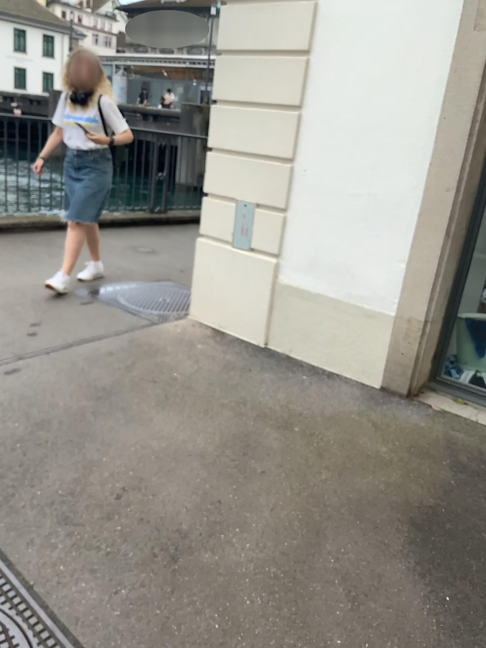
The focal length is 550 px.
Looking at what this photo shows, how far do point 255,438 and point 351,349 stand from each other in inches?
36.7

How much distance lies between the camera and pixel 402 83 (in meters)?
2.63

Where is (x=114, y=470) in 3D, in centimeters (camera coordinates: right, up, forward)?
(-49, -59, 210)

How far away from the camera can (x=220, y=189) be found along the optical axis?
344 centimetres

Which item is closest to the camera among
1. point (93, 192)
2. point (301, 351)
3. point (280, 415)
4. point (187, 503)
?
point (187, 503)

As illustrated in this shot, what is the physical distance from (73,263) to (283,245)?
1.69 m

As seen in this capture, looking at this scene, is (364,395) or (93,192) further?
(93,192)

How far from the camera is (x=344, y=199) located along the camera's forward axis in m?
2.94

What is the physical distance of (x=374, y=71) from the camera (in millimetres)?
2709

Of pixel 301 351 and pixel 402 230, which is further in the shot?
pixel 301 351

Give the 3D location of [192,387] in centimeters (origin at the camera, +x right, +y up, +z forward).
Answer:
(-25, -36, 279)

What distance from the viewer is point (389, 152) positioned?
2729 millimetres

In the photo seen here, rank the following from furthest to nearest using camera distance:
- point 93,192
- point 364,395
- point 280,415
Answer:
point 93,192
point 364,395
point 280,415

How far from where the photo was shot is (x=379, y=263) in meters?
2.88

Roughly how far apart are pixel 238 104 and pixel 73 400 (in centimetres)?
195

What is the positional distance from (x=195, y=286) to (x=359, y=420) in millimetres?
1534

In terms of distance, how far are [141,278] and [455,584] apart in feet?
11.3

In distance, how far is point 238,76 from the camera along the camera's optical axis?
3.21 meters

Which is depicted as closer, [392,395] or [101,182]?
[392,395]

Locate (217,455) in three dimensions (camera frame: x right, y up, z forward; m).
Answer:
(-0.10, -0.57, 2.25)

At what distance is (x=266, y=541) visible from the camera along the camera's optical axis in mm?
1820

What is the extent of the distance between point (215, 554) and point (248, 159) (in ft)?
7.47

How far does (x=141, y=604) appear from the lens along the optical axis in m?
1.56
